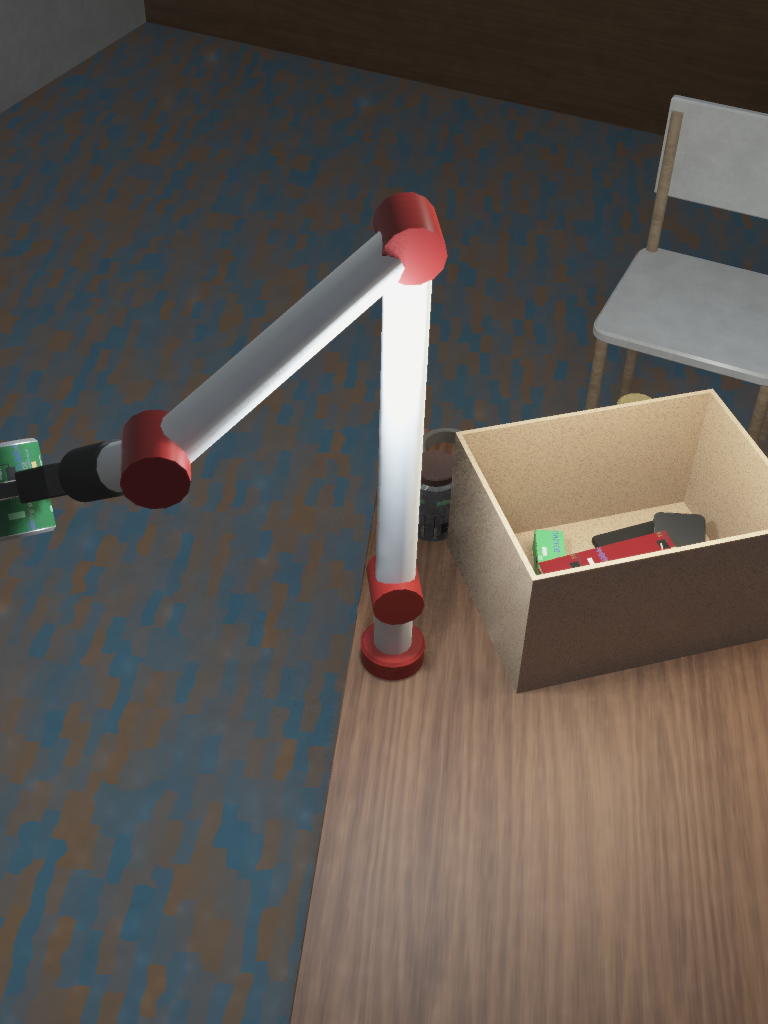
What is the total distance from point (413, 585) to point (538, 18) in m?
3.487

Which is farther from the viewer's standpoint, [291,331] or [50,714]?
[50,714]

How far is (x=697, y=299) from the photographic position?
296.8 centimetres

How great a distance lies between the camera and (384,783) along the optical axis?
5.256ft

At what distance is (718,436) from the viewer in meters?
1.856

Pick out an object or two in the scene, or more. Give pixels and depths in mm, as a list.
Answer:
- jar (435,495): 1856 mm

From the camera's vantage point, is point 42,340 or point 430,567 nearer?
point 430,567

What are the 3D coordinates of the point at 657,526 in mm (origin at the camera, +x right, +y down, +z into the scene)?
(408, 22, 1884)

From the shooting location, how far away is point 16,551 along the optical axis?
295.6cm

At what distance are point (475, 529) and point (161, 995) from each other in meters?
1.037

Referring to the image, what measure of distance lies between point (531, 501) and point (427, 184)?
8.626 feet

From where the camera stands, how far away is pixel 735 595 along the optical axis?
5.597ft

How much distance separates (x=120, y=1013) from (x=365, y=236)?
101.94 inches

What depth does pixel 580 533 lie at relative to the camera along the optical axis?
1.944m

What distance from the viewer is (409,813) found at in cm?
157.0

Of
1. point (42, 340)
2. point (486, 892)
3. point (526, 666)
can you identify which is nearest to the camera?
point (486, 892)

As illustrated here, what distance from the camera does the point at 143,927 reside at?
2263mm

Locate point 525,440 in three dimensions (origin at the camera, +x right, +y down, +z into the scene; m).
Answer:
(0.203, -0.103, 1.814)
